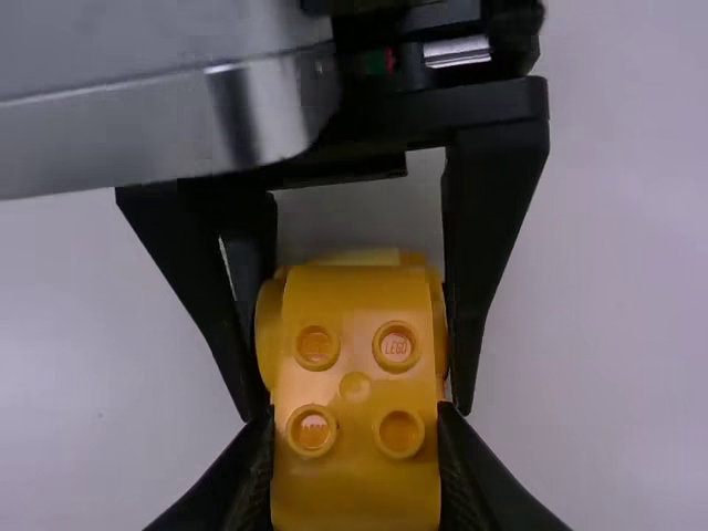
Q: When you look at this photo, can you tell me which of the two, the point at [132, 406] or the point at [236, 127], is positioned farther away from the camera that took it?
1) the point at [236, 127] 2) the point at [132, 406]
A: 2) the point at [132, 406]
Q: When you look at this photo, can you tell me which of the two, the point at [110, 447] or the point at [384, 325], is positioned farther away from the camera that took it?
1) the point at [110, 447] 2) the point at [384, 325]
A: 1) the point at [110, 447]
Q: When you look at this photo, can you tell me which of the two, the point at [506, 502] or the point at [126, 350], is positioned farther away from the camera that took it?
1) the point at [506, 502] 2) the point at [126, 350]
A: 2) the point at [126, 350]
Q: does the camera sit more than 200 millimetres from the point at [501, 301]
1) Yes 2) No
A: 2) No
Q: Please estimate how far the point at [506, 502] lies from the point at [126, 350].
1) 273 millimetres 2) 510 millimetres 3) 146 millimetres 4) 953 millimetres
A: 3) 146 millimetres
